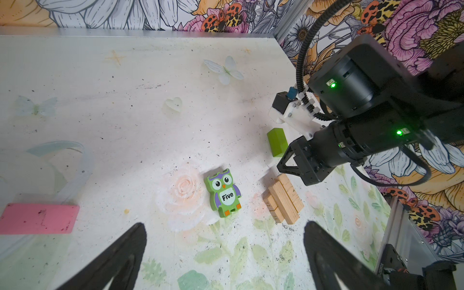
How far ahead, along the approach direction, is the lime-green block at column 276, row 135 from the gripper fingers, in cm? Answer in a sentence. Along the gripper's pointing direction, the lime-green block at column 276, row 135 lies ahead of the fingertips by 28.9 centimetres.
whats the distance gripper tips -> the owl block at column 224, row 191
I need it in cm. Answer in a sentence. The distance separating the owl block at column 224, row 191 from the fingertips is 19.5 centimetres.
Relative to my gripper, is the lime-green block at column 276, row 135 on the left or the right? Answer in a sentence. To line up with the lime-green block at column 276, row 135, the gripper must shift right.
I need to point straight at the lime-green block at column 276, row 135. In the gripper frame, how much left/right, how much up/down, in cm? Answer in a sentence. The alignment correction needed for the lime-green block at column 276, row 135 in the gripper frame is 12.3 centimetres right and 7.8 centimetres down.
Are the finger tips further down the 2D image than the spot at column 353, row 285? No.
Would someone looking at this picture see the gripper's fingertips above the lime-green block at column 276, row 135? No.
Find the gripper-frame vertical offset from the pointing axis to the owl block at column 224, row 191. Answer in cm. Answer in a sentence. The up/down move of the end effector in its own frame that lines it up with the owl block at column 224, row 191 is 11.7 centimetres down.
